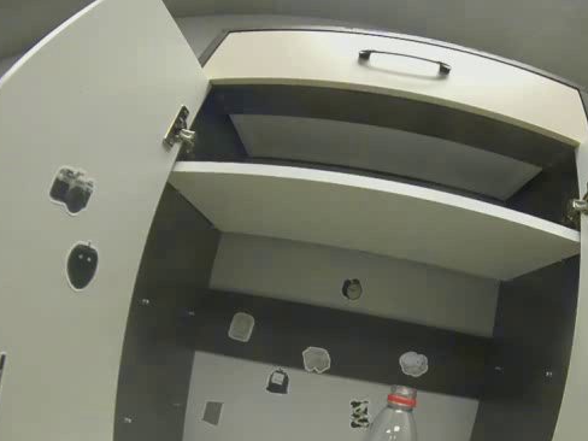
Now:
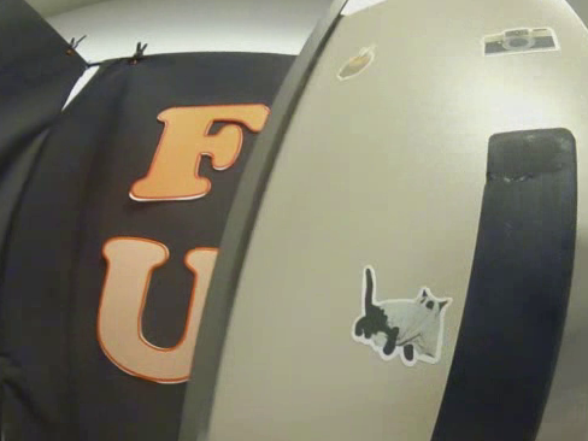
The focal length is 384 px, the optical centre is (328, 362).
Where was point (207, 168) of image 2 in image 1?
hidden
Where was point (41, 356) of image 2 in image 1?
hidden
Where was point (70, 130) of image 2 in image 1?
hidden
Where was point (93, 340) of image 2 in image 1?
hidden
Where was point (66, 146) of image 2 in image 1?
hidden
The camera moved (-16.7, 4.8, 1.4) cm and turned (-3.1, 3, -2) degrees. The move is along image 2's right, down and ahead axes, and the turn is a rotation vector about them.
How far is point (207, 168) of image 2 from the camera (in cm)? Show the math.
In image 1: hidden, so can't triangulate
Depth: about 69.4 cm
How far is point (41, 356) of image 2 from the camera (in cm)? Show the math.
In image 1: hidden, so can't triangulate
Depth: about 64.4 cm
